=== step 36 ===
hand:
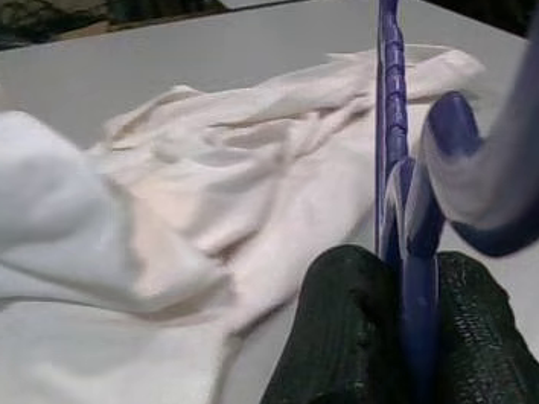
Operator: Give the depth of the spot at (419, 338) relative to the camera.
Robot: 67 millimeters
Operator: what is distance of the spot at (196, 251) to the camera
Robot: 256 millimeters
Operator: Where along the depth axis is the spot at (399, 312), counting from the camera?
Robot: 71 millimeters
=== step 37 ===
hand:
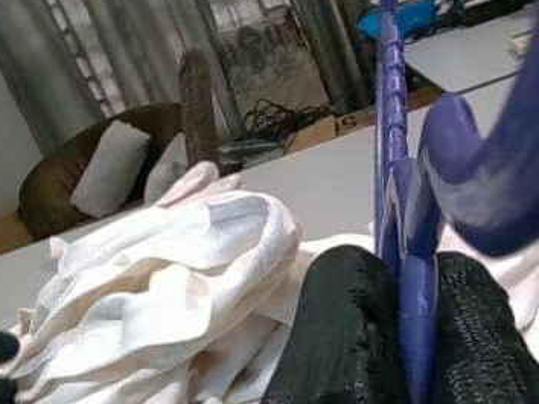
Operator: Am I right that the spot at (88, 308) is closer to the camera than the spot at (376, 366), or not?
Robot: no
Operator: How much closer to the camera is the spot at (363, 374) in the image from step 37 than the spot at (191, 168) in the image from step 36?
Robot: 238 millimeters
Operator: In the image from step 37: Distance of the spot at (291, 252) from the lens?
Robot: 263 millimeters
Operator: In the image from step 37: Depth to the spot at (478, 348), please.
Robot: 65 millimeters
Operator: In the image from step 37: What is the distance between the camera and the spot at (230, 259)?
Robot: 270 millimeters
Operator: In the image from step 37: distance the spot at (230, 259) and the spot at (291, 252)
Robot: 27 millimeters
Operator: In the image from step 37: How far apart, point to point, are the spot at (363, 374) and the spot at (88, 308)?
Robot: 248 millimeters
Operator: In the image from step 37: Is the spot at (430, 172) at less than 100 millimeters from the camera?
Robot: yes
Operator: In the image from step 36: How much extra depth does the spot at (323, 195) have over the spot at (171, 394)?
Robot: 114 millimeters
